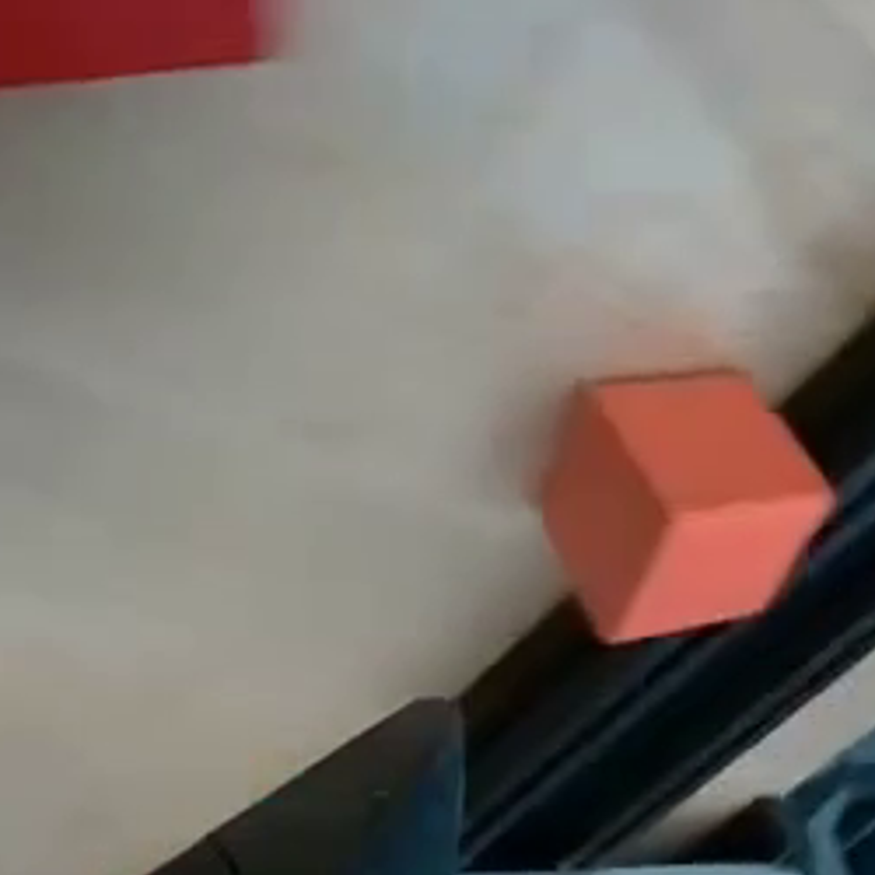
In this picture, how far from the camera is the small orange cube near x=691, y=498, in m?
0.166
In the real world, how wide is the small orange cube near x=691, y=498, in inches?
1.8
